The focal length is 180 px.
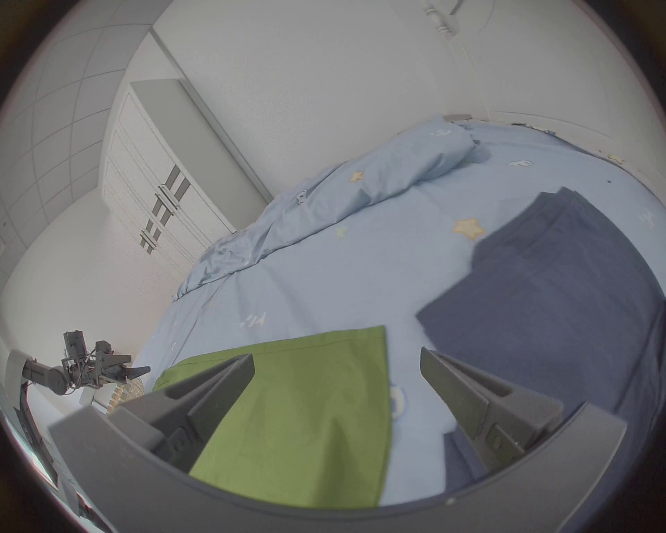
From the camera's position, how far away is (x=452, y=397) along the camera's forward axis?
5.6 centimetres

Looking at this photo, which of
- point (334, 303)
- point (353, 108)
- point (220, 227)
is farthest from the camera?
point (220, 227)

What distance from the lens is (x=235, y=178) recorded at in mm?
1248

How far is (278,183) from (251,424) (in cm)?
157.1

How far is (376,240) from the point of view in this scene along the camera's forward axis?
26.3 cm

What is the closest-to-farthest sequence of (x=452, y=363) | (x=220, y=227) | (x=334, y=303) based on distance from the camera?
(x=452, y=363)
(x=334, y=303)
(x=220, y=227)

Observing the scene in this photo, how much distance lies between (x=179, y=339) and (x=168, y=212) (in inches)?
51.24

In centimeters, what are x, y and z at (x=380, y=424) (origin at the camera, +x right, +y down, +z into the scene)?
(3.3, 10.6, 9.5)

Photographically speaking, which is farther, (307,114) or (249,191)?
(249,191)

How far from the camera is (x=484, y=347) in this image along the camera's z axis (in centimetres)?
9.3

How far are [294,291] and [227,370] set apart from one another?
21.5 cm

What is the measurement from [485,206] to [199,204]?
1.46m

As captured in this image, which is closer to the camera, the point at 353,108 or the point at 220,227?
the point at 353,108

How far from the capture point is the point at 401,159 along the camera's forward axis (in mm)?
327

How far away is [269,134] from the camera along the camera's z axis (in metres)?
1.13

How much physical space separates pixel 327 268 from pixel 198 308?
0.50 m

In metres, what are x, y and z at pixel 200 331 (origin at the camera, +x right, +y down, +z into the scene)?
(-0.326, 0.159, 0.370)

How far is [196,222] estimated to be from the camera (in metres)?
1.15

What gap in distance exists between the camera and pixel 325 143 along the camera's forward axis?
3.739 feet

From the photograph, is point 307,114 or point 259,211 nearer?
point 307,114

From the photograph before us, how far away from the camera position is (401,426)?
9.2 cm

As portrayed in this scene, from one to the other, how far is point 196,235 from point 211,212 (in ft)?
1.11

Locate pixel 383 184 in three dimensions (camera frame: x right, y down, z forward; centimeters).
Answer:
(10.5, -16.8, 34.0)
